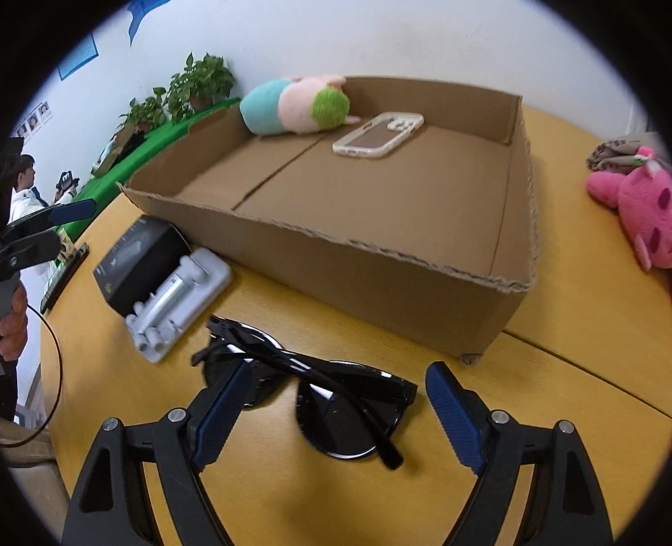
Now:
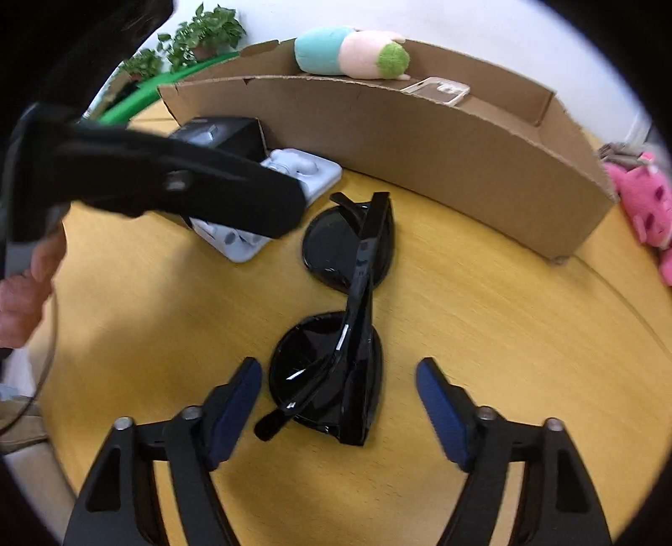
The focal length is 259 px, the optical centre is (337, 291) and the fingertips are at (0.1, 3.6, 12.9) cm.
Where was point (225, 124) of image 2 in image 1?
[154, 230]
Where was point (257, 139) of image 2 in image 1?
[179, 242]
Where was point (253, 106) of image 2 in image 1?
[174, 214]
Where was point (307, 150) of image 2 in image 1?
[211, 252]
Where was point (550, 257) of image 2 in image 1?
[458, 355]
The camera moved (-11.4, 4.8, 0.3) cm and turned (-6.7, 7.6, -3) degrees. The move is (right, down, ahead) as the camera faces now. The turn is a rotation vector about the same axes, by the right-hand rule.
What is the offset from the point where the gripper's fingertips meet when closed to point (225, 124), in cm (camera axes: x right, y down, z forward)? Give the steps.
In image 1: (154, 230)
Lens distortion: too large to triangulate
Depth by eye ≈ 17.2 cm
Right of the camera ≈ -9.5 cm
Down from the camera ≈ -14.3 cm
From the fingertips = (right, down, depth) - fingertips = (-9.5, -14.3, 17.2) - (0.1, 3.6, 12.9) = (-9.6, -17.9, 4.3) cm
Between the fingers? no
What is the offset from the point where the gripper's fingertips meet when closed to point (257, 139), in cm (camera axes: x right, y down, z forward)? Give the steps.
In image 1: (179, 242)
Lens distortion: too large to triangulate
Depth by eye ≈ 18.2 cm
Right of the camera ≈ -6.7 cm
Down from the camera ≈ -12.7 cm
From the fingertips = (right, down, depth) - fingertips = (-6.7, -12.7, 18.2) - (0.1, 3.6, 12.9) = (-6.8, -16.3, 5.3) cm
Between the fingers? no
